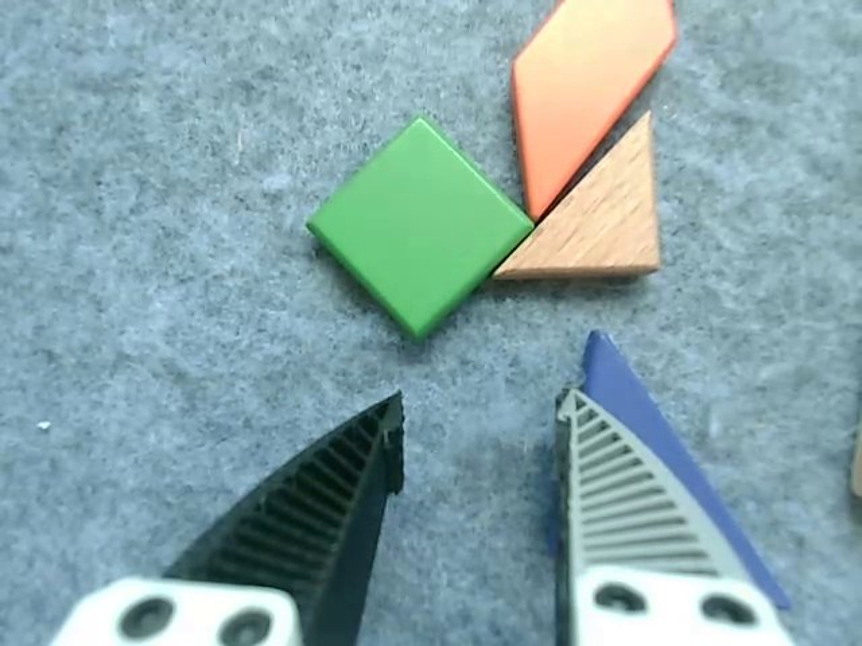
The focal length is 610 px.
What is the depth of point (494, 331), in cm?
13.5
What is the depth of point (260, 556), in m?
0.084
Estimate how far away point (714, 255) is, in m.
0.135
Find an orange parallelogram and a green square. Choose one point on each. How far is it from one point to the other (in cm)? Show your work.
Orange parallelogram: at (594, 54), depth ~ 13.0 cm
Green square: at (418, 225), depth ~ 12.8 cm
Gap across the image ~ 5.2 cm
Depth gap = 13.0 - 12.8 = 0.2 cm
Straight-line distance = sqrt(gap across the image**2 + depth gap**2) = sqrt(5.2**2 + 0.2**2) = 5.2 cm
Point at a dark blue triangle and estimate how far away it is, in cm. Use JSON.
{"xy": [612, 384], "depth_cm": 12.4}
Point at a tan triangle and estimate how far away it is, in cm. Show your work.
Location: (600, 232)
Edge pixels: (570, 193), (650, 270)
Size in the image = sqrt((650 - 570)**2 + (270 - 193)**2) = 111 px
True size ~ 2.3 cm
Depth = focal length * true size / size in the image = 610 * 2.3 / 111 = 12.6 cm
